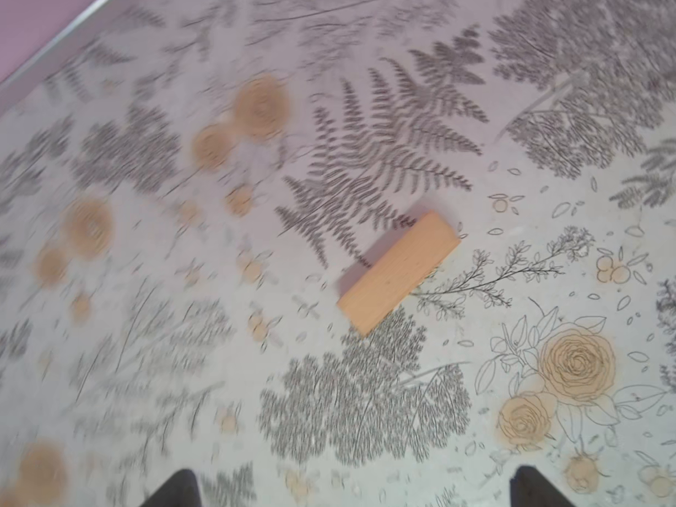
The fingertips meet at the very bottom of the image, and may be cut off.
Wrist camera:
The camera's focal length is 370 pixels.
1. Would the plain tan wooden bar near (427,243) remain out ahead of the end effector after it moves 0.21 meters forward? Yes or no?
no
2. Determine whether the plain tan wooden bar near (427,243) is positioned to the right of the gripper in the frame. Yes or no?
yes
